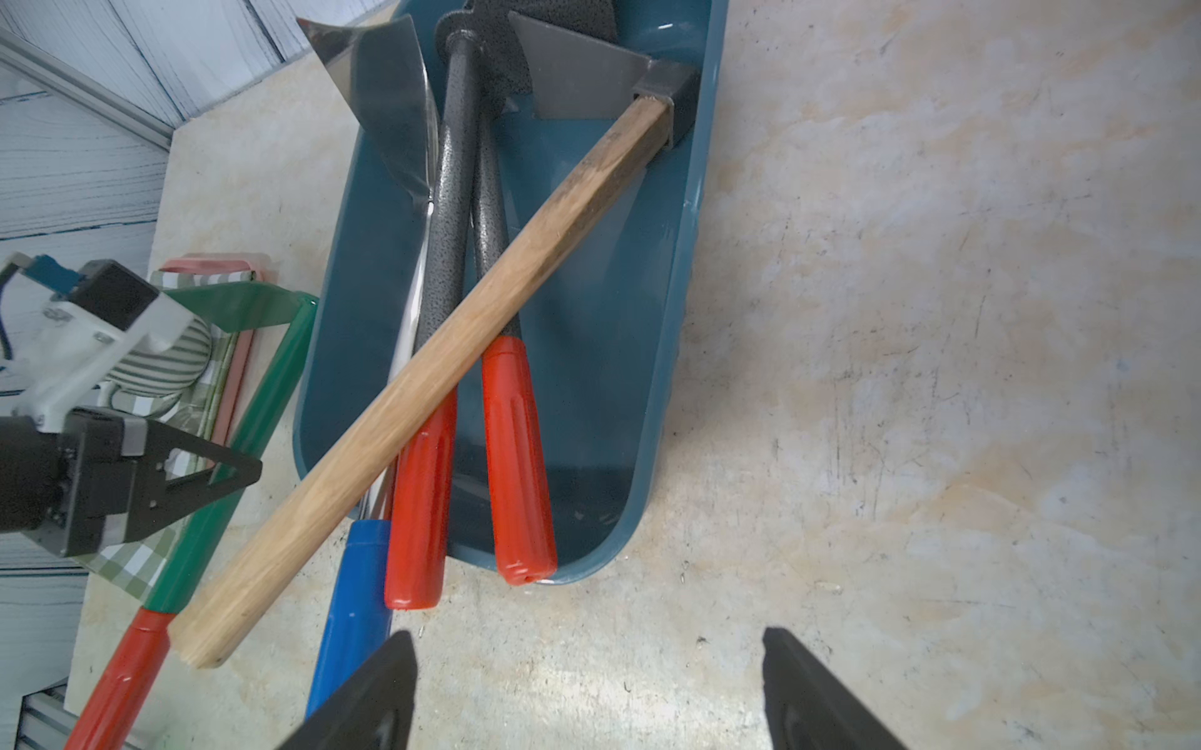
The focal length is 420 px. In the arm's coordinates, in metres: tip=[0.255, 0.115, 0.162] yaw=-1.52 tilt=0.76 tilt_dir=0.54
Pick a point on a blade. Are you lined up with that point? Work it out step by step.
Blade: pixel (373, 60)
Going straight down, the gripper lands at: (707, 547)
Gap right in the picture ~ -0.158 m
Gap up in the picture ~ 0.255 m
Picture right, in the arm's axes = (cos(yaw), sin(yaw)) = (cos(-1.52), sin(-1.52)) = (0.051, -0.999)
Picture up, in the arm's axes = (-sin(yaw), cos(yaw)) = (0.999, 0.051)
Move = gap right * picture right + gap up * picture up = -0.158 * (0.051, -0.999) + 0.255 * (0.999, 0.051) = (0.247, 0.171) m
New position = tip + move = (0.255, 0.115) + (0.247, 0.171) = (0.502, 0.286) m
Length of the move = sqrt(0.247**2 + 0.171**2) = 0.300 m
Lined up (within 0.02 m)? 0.300 >= 0.02, so no
